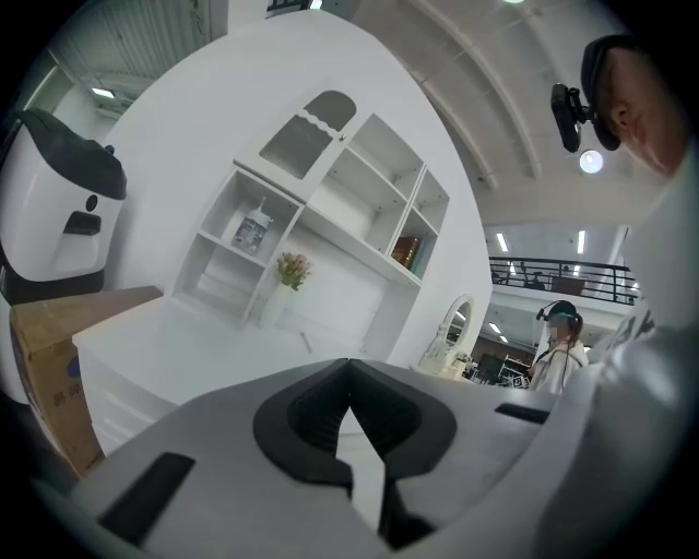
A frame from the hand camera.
What is the depth value of pixel x=310, y=238 in inches? Round it. Leave out the unit.
30

What is the depth value of pixel x=461, y=357 in inches? Round it. Leave out the unit.
56

What is the depth value of pixel x=499, y=287 in inches? Round it. Leave out the unit.
115

